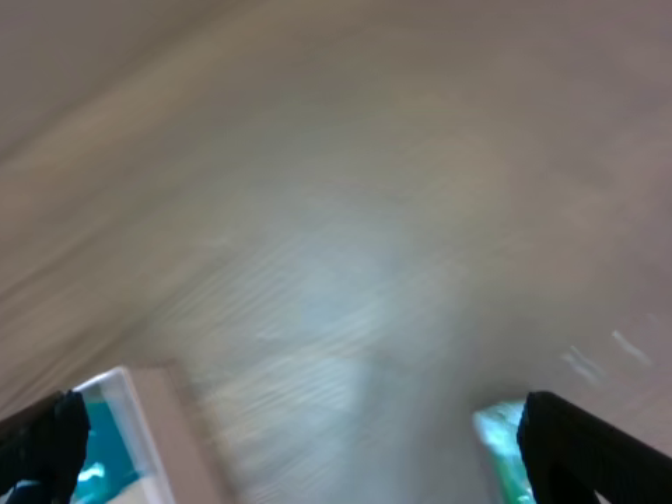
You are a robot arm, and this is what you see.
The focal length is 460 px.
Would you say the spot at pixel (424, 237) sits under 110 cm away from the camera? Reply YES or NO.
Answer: YES
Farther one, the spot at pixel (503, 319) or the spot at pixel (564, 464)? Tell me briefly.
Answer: The spot at pixel (503, 319), I'd say.
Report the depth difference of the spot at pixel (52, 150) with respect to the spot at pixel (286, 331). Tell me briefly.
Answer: 7.3 cm farther.
